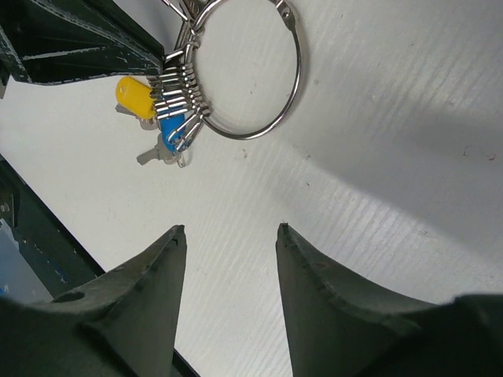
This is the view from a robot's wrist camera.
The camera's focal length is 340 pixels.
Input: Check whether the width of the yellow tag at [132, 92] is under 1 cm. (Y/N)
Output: N
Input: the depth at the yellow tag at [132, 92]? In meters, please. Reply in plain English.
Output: From where the picture was taken, the yellow tag at [132, 92] is about 0.25 m away.
